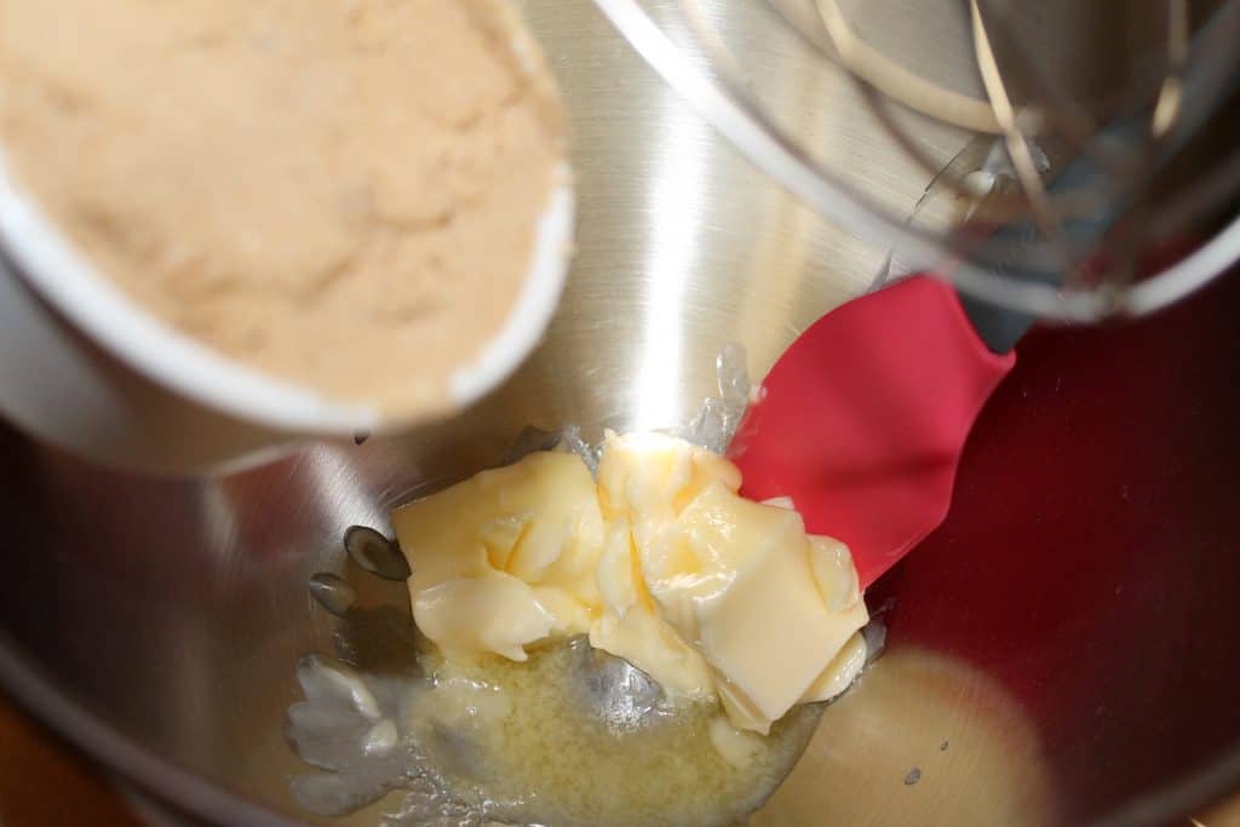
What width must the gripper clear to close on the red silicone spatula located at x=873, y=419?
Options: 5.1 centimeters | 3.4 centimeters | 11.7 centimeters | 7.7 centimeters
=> 5.1 centimeters
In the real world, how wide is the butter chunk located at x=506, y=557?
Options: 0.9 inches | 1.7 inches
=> 1.7 inches
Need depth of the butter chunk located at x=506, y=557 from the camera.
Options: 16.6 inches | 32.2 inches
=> 16.6 inches
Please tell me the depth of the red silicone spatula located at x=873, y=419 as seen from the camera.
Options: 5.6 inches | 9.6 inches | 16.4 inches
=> 16.4 inches
